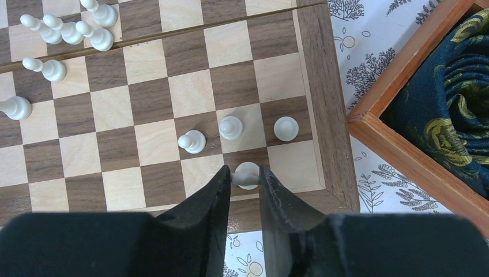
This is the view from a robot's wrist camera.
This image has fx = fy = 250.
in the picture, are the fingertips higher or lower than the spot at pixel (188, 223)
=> Higher
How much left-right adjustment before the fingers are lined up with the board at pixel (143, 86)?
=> Left 7.3 centimeters
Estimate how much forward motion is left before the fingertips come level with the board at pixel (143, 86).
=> 6.3 centimeters
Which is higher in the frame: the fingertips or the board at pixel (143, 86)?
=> The board at pixel (143, 86)
